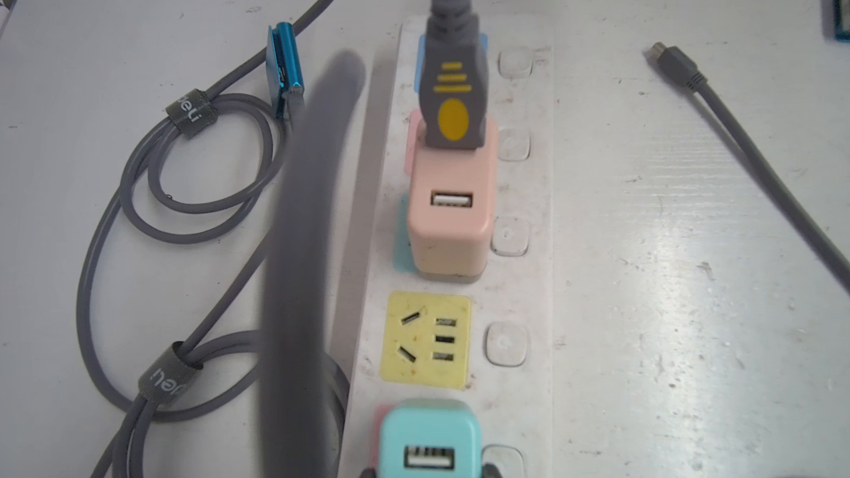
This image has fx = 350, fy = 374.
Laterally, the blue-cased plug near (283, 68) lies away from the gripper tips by 7 cm to the left.
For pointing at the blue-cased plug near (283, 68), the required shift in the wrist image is up.
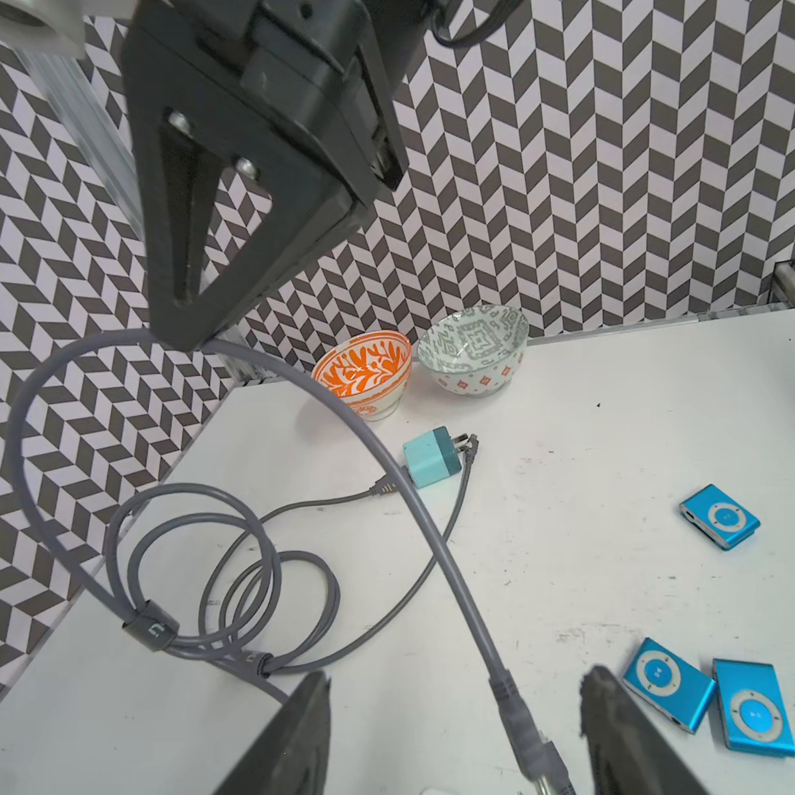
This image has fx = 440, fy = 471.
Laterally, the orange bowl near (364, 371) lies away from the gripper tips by 8 cm to the left.
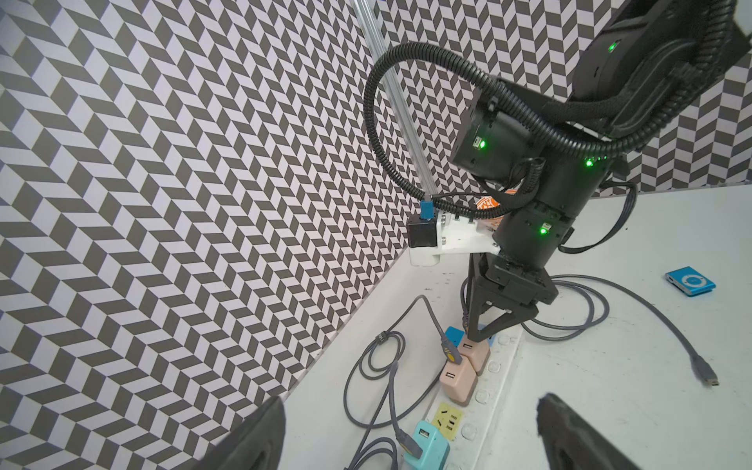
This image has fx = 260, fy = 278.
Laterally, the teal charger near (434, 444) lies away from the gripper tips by 4 cm to the right.
